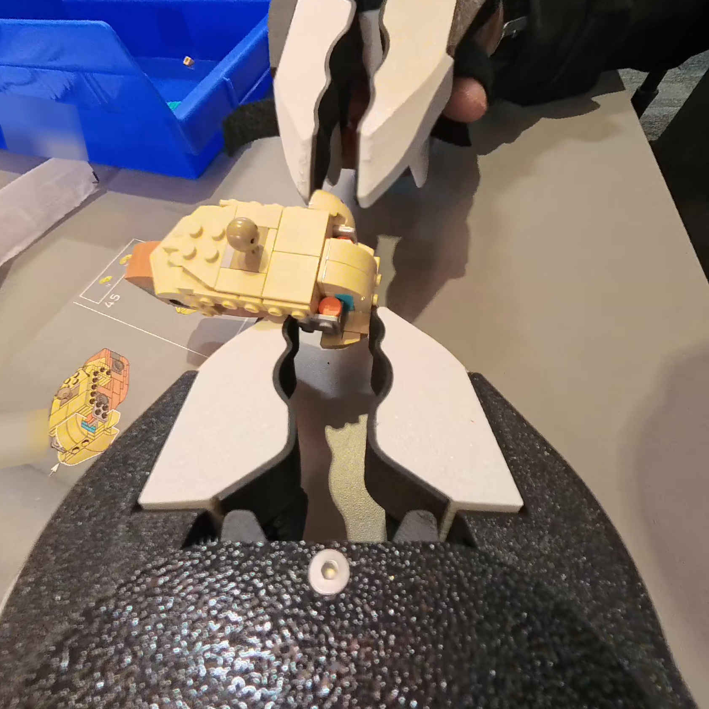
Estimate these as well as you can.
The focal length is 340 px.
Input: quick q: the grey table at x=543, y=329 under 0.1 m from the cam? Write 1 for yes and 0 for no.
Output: 0
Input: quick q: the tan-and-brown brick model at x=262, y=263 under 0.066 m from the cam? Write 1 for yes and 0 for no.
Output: 0
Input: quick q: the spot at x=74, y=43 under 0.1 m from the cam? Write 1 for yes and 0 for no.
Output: 0
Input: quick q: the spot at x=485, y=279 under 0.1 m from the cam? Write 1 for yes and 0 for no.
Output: 0
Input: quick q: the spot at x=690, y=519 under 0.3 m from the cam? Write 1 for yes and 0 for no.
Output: 1
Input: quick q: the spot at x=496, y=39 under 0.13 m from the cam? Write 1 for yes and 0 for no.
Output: 0
